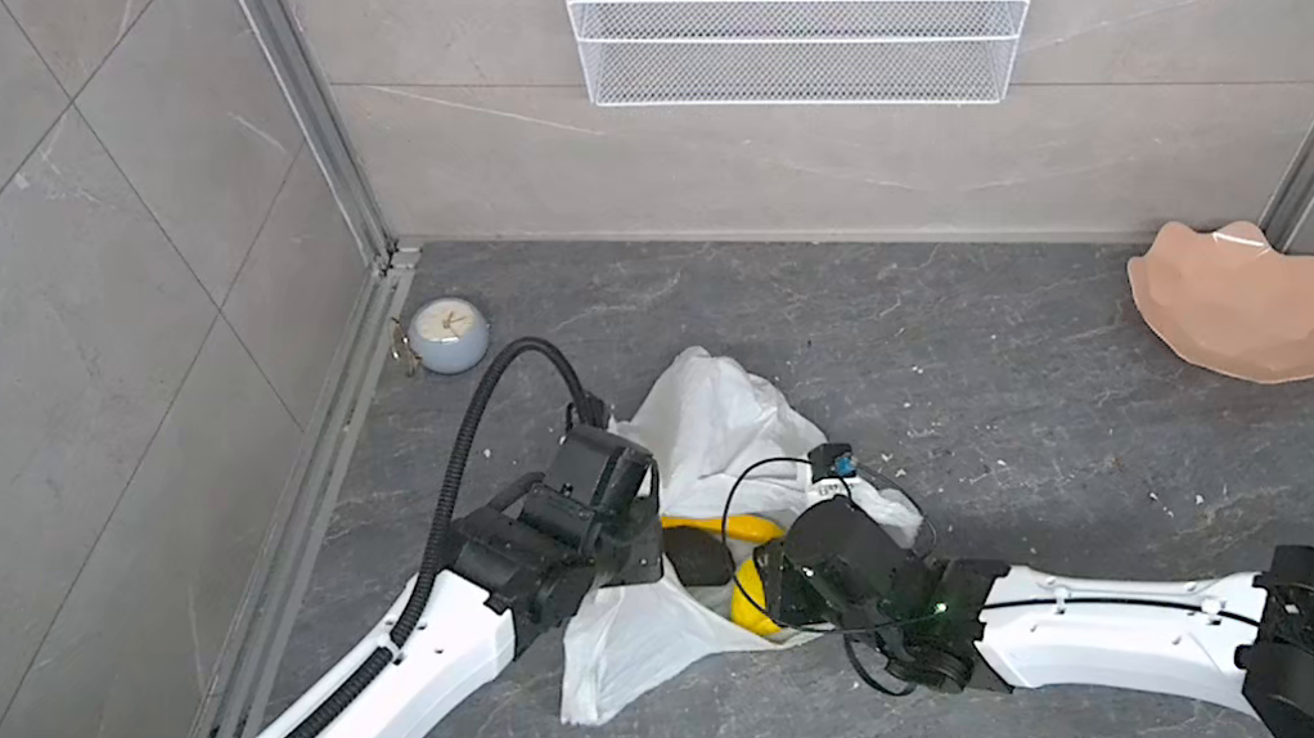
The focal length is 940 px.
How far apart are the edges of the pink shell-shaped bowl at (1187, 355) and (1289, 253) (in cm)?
19.4
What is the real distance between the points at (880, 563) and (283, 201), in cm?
79.7
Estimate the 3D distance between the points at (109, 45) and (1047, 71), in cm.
91.5
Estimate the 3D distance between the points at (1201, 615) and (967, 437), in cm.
53.9
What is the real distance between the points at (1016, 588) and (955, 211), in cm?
71.4
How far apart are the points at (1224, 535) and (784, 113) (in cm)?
66.9
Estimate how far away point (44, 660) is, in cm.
72.0
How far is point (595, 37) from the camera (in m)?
0.90
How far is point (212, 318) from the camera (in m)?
0.92
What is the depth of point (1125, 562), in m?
0.95
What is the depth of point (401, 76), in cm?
108.1
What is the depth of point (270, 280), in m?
1.01
